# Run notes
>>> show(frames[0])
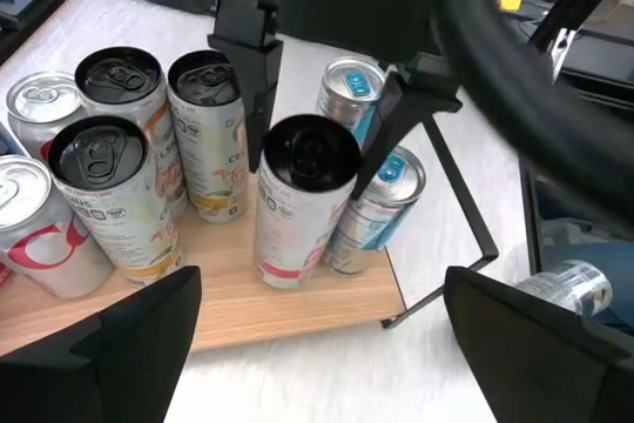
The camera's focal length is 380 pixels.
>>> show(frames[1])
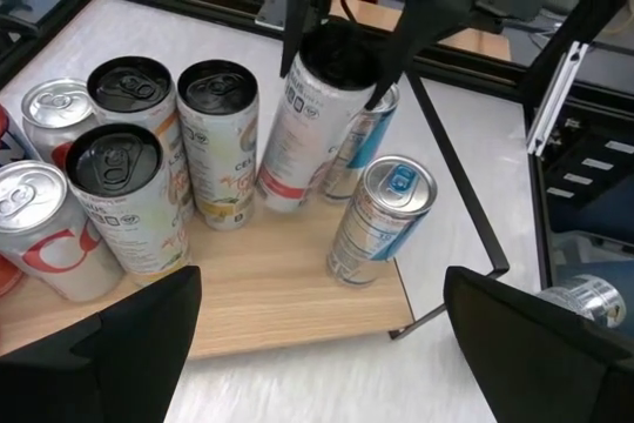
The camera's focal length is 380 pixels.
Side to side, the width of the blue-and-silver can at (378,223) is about 4.9 cm.
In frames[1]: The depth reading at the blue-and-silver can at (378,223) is 27.1 cm.
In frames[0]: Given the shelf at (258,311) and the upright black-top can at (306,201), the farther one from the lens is the shelf.
